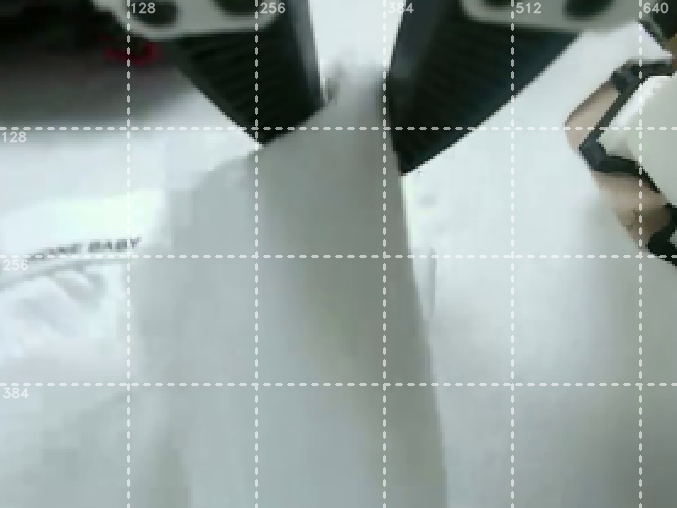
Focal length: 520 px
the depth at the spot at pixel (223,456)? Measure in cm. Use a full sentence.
The spot at pixel (223,456) has a depth from the camera of 13.8 centimetres.
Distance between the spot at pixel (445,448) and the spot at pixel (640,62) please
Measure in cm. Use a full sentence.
The distance of the spot at pixel (445,448) from the spot at pixel (640,62) is about 23.3 centimetres.
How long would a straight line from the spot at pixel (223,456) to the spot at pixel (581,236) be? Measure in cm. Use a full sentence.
A string stretched from the spot at pixel (223,456) to the spot at pixel (581,236) would measure 15.8 centimetres.
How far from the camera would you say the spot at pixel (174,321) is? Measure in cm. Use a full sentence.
The spot at pixel (174,321) appears at a camera distance of 15.5 centimetres.
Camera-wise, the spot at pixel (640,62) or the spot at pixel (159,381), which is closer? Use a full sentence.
Comparing how far the spot at pixel (640,62) and the spot at pixel (159,381) are from the camera, the nearer is the spot at pixel (159,381).
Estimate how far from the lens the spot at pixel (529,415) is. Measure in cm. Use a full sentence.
The spot at pixel (529,415) appears at a camera distance of 16.9 centimetres.
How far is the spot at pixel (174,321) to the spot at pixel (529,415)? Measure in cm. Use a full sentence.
As the crow flies, the spot at pixel (174,321) to the spot at pixel (529,415) is 11.5 centimetres.
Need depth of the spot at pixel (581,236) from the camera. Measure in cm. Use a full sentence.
The spot at pixel (581,236) has a depth from the camera of 21.1 centimetres.
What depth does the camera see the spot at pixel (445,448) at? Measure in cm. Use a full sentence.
From the lens, the spot at pixel (445,448) is about 15.7 centimetres away.
